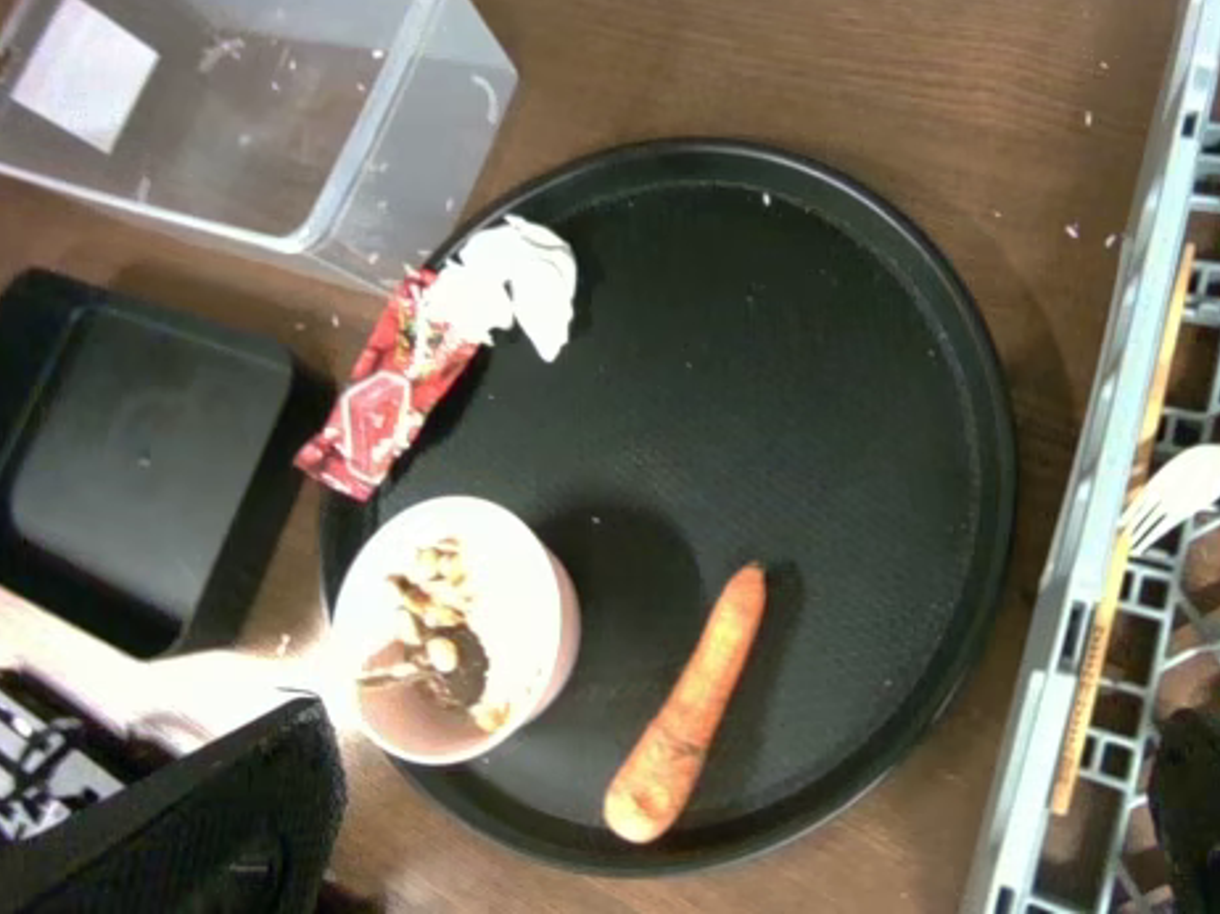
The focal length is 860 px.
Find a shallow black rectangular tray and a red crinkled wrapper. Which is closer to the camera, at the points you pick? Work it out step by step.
Shallow black rectangular tray: pixel (104, 479), depth ≈ 54.1 cm
Red crinkled wrapper: pixel (376, 423), depth ≈ 46.1 cm
Compare the depths: 46.1 < 54.1
Closer to the camera: red crinkled wrapper
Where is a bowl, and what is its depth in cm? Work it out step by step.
Location: (521, 619)
Edges: (358, 721), (537, 542)
Span in the image = √((537 - 358)² + (721 - 542)²) = 253 px
Real span ≈ 11.5 cm
Distance from the camera = focal length × real span / span in the image = 860 × 11.5 / 253 = 39.1 cm
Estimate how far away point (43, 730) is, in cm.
47.7
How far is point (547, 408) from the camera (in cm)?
46.1
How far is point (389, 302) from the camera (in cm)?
47.0
